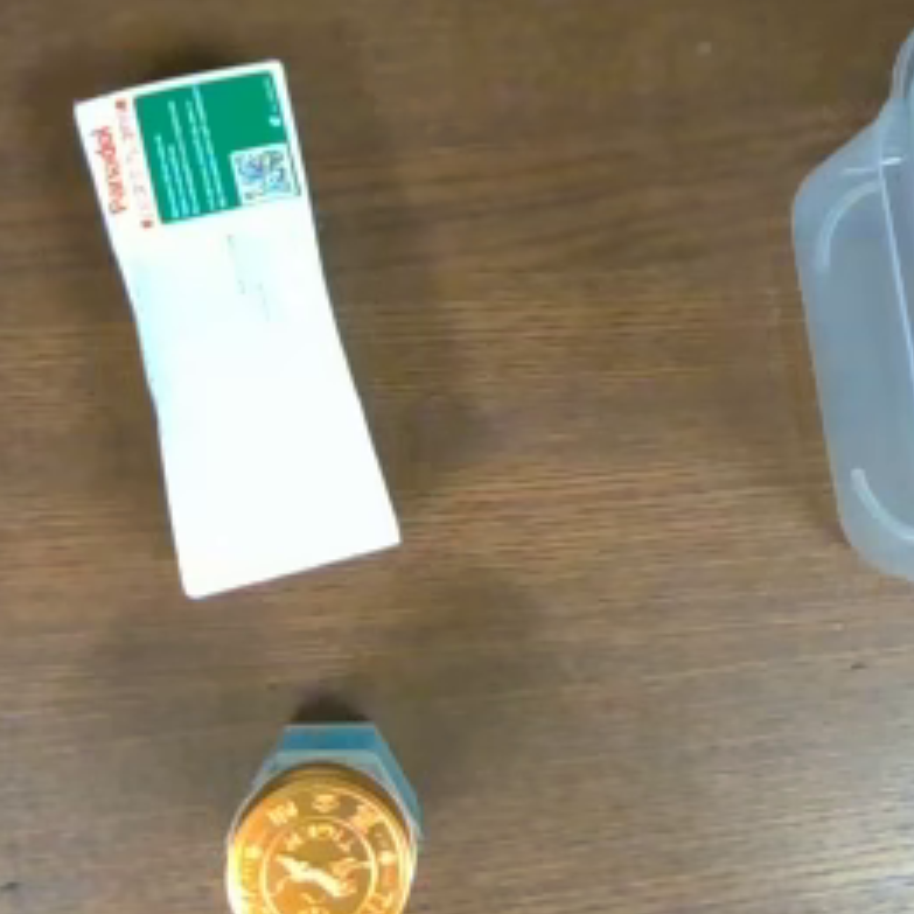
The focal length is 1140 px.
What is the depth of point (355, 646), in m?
0.291
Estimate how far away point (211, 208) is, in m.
0.267
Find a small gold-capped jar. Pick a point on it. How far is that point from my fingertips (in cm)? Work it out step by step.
Where the fingertips would meet: at (480, 742), depth ≈ 9.5 cm
Small gold-capped jar: at (320, 873), depth ≈ 23.2 cm
Forward = object depth − fingertip depth = 23.2 − 9.5 = 13.7 cm
Right of the fingertips ≈ -3.4 cm
Down from the fingertips ≈ 7.6 cm
Distance = √(forward² + right² + down²) = √(13.7² + (-3.4)² + 7.6²) = 16.0 cm
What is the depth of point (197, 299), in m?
0.263
